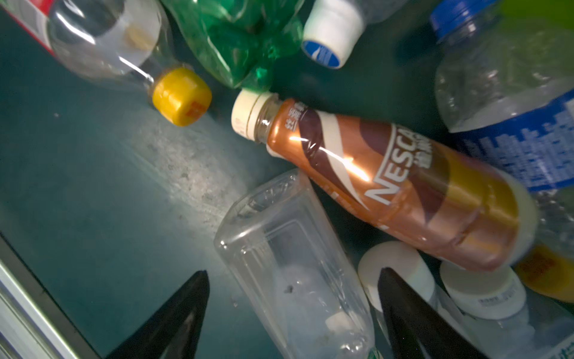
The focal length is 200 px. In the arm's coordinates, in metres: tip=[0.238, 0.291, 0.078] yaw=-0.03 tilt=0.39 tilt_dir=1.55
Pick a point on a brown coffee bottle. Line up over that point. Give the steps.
Brown coffee bottle: at (404, 186)
Going straight down, the gripper lands at: (286, 229)
Offset right in the image ≈ 0.060 m
Offset up in the image ≈ 0.041 m
Image right, in the arm's axes = (cos(yaw), sin(yaw)) = (cos(-0.03), sin(-0.03)) = (1.000, -0.030)
Image up, in the arm's axes = (-sin(yaw), cos(yaw)) = (0.030, 1.000)
Move = offset right · image right + offset up · image up = 0.060 · (1.000, -0.030) + 0.041 · (0.030, 1.000) = (0.061, 0.039) m
Target = tip + move = (0.238, 0.291) + (0.061, 0.039) = (0.299, 0.330) m
Length of the move = √(0.061² + 0.039²) = 0.072 m
Lined up to begin with (within 0.02 m)? 0.072 ≥ 0.02, so no
